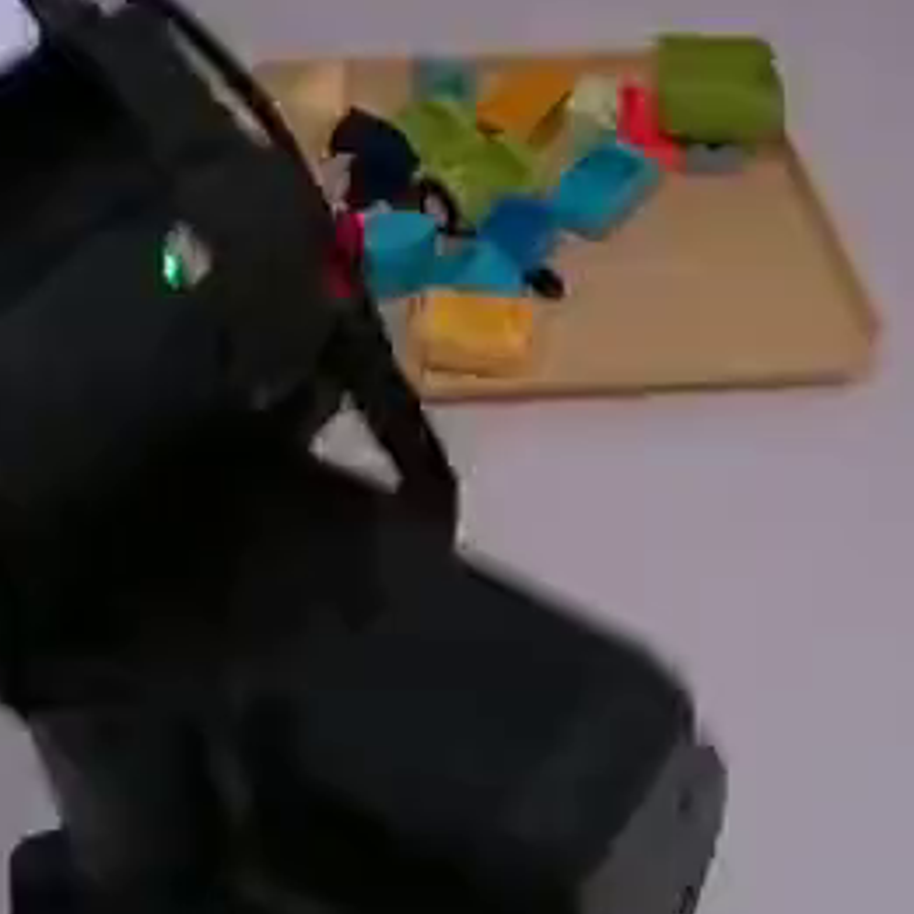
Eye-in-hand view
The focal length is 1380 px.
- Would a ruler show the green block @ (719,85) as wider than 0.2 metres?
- no
